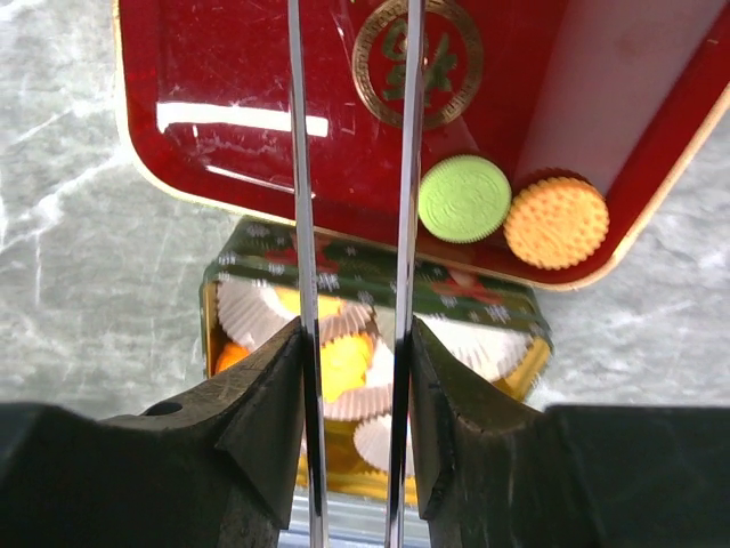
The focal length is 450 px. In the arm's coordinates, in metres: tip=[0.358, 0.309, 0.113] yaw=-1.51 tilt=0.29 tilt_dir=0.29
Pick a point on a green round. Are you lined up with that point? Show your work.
Green round: at (464, 194)
Where the gripper would land: (378, 201)
Error right in the picture ≈ 0.042 m
Error up in the picture ≈ 0.008 m
Picture right, in the arm's axes = (cos(yaw), sin(yaw)) = (cos(-1.51), sin(-1.51)) = (0.061, -0.998)
Picture up, in the arm's axes = (-sin(yaw), cos(yaw)) = (0.998, 0.061)
Move = error right × picture right + error up × picture up = 0.042 × (0.061, -0.998) + 0.008 × (0.998, 0.061) = (0.011, -0.041) m
New position = tip + move = (0.358, 0.309) + (0.011, -0.041) = (0.369, 0.268) m
Length of the move = √(0.011² + (-0.041)²) = 0.042 m
Lined up (within 0.02 m)? 0.042 ≥ 0.02, so no
